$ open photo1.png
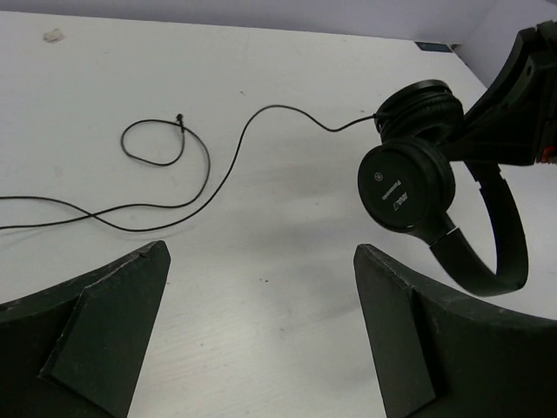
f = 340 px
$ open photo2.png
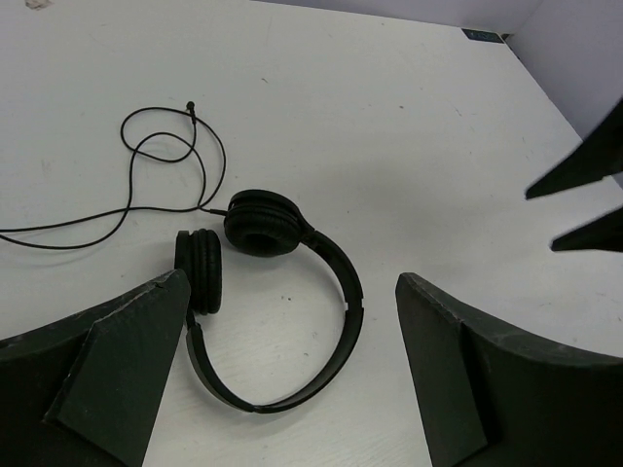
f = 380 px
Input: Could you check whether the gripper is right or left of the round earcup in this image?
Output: right
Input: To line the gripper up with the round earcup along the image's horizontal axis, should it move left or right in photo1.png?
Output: right
